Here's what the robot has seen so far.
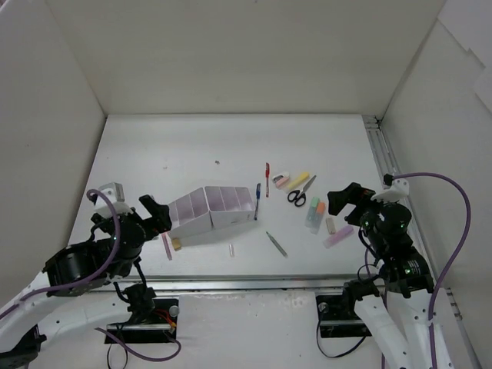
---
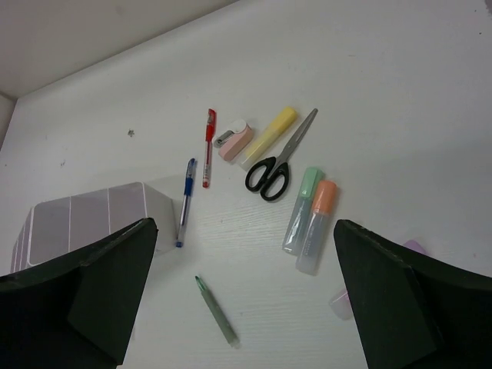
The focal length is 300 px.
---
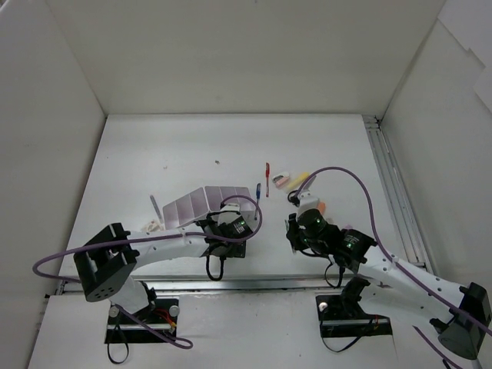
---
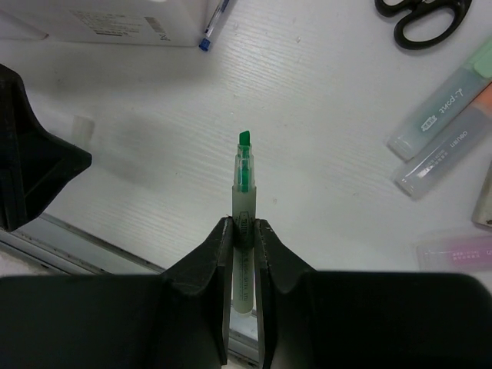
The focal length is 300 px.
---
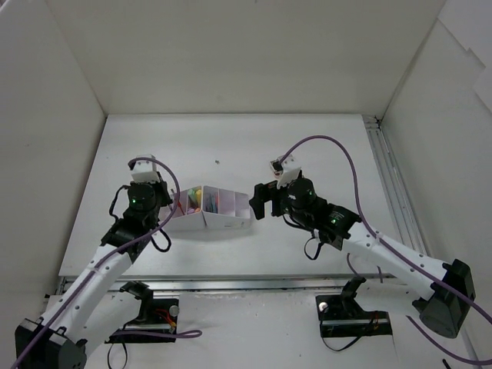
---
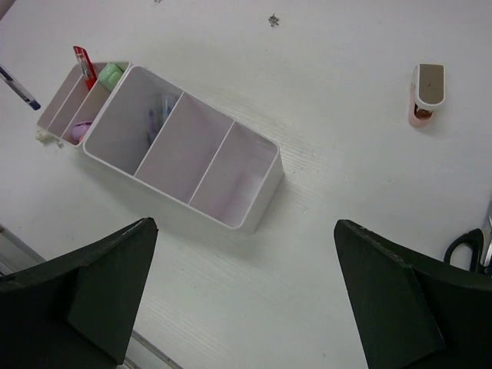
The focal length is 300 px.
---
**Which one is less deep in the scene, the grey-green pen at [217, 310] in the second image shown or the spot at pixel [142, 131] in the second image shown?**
The grey-green pen at [217, 310] in the second image shown

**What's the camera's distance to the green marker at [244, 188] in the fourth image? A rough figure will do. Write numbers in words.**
Thirteen centimetres

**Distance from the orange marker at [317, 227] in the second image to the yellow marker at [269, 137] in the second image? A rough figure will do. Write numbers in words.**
Fifteen centimetres

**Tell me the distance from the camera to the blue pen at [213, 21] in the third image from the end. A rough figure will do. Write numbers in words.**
Twenty-five centimetres

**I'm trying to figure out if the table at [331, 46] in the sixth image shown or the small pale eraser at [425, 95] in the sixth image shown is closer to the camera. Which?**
The small pale eraser

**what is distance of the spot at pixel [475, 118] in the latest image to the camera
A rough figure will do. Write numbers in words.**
Thirty-three centimetres

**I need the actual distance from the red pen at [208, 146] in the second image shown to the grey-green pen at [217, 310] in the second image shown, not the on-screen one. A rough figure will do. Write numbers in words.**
Twenty-six centimetres

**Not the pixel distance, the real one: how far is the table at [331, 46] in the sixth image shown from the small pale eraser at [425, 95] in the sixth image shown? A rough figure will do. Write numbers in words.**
Fourteen centimetres

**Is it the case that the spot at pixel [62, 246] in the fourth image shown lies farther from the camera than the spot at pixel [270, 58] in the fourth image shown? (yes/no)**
Yes

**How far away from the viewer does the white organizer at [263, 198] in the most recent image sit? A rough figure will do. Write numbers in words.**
Thirty-two centimetres

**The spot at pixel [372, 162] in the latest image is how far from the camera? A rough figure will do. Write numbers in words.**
Thirty-four centimetres

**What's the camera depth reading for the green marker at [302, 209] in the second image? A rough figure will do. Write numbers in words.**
Thirty-nine centimetres

